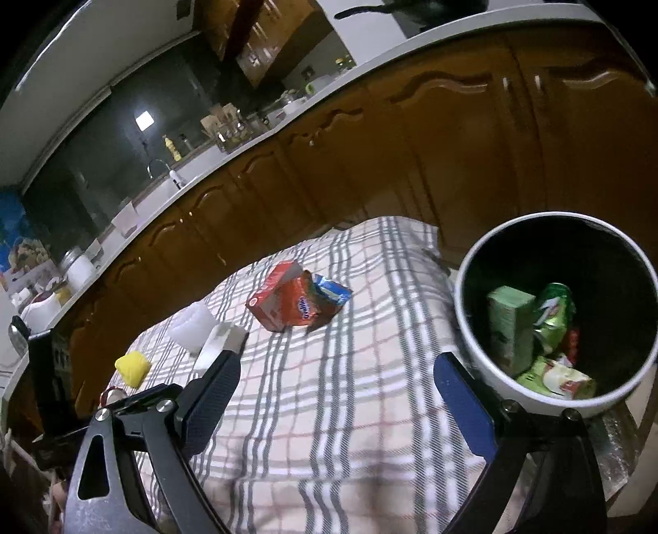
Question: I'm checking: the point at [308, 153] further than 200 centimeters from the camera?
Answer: no

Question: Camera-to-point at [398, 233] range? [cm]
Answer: approx. 34.8 centimeters

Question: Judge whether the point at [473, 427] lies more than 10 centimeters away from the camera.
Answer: no

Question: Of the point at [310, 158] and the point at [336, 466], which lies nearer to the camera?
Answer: the point at [336, 466]

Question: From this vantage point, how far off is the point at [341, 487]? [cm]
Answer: approx. 12.1 centimeters

